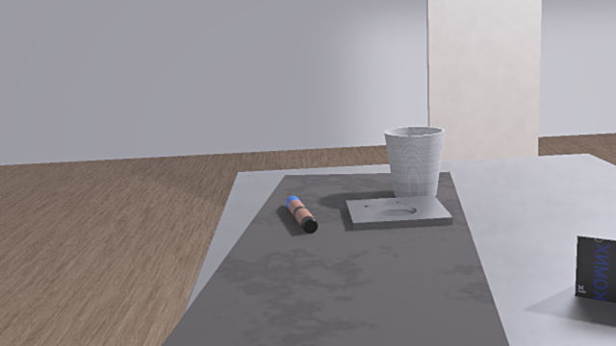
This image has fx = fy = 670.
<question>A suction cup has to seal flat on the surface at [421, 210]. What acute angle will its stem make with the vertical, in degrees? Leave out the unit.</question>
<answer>2</answer>
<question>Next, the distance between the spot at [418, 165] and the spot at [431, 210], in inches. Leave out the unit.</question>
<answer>3</answer>
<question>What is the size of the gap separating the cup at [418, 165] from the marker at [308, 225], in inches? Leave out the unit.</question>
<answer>5</answer>
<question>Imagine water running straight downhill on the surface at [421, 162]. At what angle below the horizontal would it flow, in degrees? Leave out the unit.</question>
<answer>82</answer>
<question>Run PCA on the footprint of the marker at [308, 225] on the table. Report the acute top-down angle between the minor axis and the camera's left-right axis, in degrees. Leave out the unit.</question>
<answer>11</answer>
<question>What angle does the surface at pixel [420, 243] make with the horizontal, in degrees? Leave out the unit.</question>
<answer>0</answer>
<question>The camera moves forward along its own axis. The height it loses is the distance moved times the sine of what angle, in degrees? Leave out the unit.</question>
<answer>12</answer>
